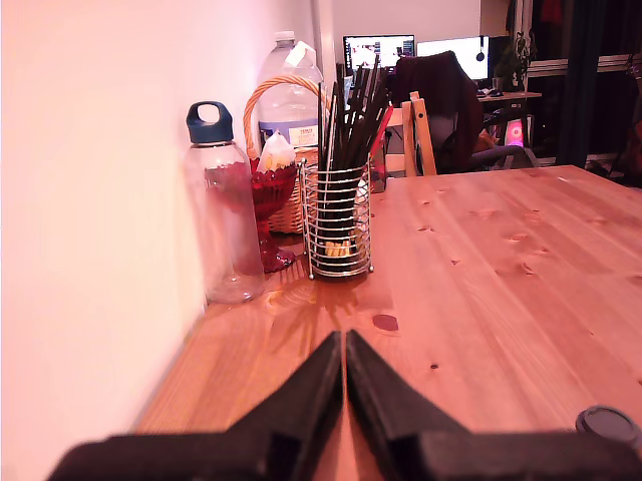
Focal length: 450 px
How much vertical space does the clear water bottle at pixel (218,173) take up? 22.5 cm
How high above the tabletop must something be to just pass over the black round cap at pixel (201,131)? 24.3 cm
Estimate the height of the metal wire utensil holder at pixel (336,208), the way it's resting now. 15.0 cm
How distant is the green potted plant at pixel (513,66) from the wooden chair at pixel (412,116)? 251.1 cm
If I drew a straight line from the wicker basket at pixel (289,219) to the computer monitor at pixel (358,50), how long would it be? 273.1 cm
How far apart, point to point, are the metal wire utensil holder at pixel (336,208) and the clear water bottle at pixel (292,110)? 32.8 cm
